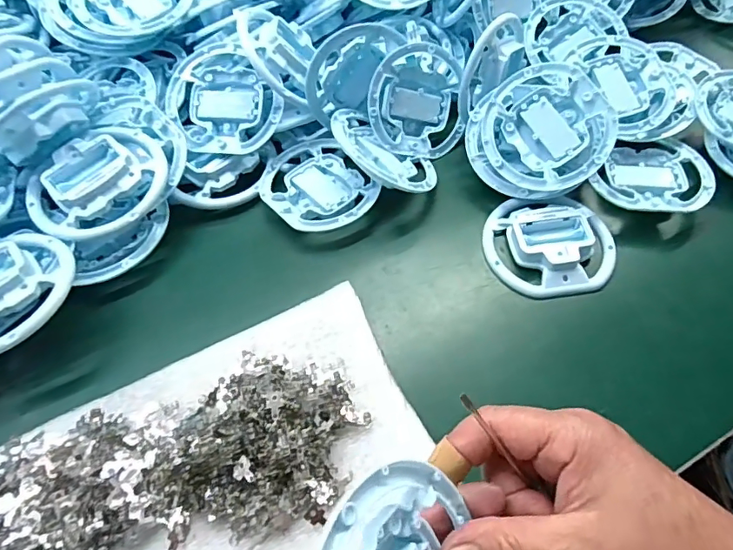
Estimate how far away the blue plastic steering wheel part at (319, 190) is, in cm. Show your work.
Edge pixels: (281, 152), (352, 223)
True size ≈ 8.8 cm
Size in pixels = sqrt((352 - 281)^2 + (223 - 152)^2) = 100 px
Focal length ≈ 490 px
Distance = focal length * true size / size in pixels = 490 * 8.8 / 100 = 43.1 cm
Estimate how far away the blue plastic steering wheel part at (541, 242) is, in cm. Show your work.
Edge pixels: (482, 248), (616, 248)
True size ≈ 10.7 cm
Size in pixels = 616 - 482 = 134 px
Distance = focal length * true size / size in pixels = 490 * 10.7 / 134 = 39.1 cm
